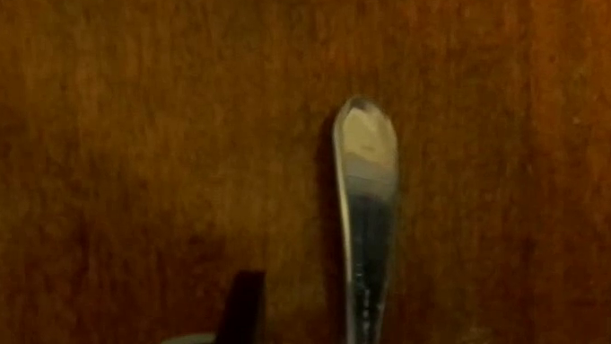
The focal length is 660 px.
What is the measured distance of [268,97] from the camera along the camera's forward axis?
19.0cm

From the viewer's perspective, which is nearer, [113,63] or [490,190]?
[113,63]

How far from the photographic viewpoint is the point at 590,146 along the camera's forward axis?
22.3cm

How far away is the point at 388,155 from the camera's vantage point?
0.632 feet

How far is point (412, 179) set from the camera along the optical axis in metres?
0.200

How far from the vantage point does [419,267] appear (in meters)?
0.198

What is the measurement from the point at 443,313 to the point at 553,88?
0.084m

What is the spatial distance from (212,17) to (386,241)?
7.9 centimetres

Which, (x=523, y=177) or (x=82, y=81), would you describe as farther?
(x=523, y=177)

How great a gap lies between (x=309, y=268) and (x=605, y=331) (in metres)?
0.106

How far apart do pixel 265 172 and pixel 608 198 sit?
12.0 centimetres

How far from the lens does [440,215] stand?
20.2 centimetres

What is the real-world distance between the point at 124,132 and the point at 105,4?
0.034m

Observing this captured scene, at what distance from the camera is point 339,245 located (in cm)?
19.1

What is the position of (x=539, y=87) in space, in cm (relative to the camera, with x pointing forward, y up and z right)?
(21.9, 2.8, 7.7)

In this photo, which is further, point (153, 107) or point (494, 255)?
point (494, 255)

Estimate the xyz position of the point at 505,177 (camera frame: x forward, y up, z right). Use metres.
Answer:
(0.211, -0.002, 0.064)

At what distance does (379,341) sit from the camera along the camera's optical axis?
0.186 m

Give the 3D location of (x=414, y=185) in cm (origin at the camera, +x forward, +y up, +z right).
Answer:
(20.0, -0.4, 3.3)

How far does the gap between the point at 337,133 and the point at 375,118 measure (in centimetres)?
1.5

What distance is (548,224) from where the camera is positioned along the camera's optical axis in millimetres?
213
